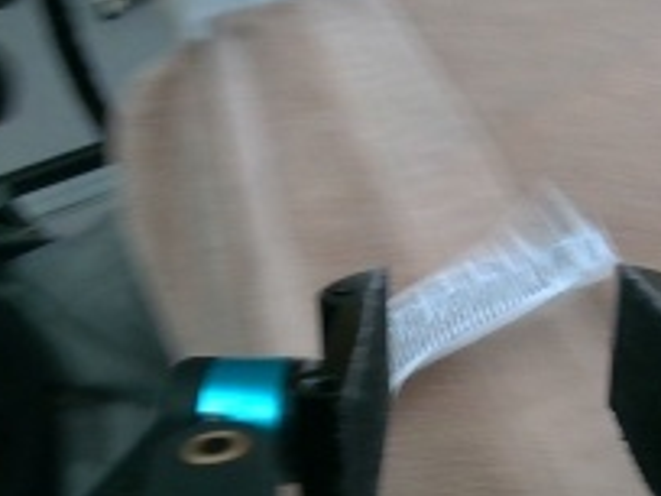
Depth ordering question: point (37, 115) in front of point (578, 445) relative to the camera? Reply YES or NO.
NO

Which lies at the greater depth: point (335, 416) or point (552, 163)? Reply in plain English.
It would be point (552, 163).

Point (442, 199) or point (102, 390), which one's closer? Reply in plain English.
Point (442, 199) sits closer.

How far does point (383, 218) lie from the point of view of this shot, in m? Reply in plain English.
It's roughly 0.272 meters from the lens.

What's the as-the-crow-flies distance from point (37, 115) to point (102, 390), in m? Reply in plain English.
That's roughly 1.246 meters.

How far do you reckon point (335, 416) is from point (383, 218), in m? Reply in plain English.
Close to 0.200 meters.

